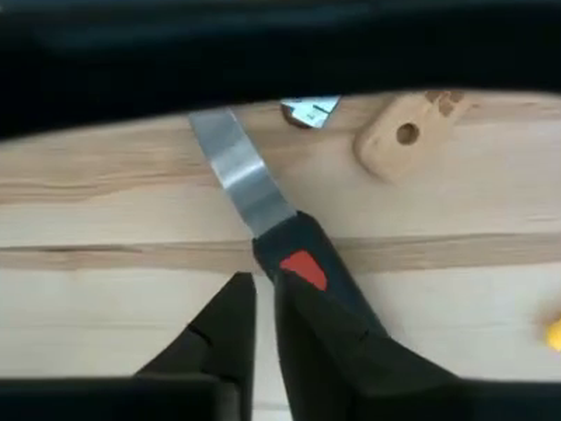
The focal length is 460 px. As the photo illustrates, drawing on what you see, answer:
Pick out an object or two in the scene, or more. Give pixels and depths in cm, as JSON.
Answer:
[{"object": "small knife", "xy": [258, 201], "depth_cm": 16.8}]

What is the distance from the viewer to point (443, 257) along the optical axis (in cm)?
19.5

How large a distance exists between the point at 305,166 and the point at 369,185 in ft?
0.087

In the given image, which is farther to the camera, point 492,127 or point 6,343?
point 6,343

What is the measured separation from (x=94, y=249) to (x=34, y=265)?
32 mm

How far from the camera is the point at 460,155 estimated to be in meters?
0.181

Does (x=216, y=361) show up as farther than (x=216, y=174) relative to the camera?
No

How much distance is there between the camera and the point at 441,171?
0.600 feet

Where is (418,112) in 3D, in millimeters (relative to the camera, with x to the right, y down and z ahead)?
(49, -35, 169)

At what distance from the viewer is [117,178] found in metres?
0.185

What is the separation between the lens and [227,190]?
0.550 ft

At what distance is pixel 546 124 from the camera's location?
0.581 feet

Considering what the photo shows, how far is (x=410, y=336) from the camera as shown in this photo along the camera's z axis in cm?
20.7

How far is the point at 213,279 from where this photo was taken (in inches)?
7.85

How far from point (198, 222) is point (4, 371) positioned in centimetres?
13.6

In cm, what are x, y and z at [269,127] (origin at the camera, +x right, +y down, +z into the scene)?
(-0.5, -3.2, 17.8)

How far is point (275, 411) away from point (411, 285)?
0.300 ft

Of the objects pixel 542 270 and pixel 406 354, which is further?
pixel 542 270
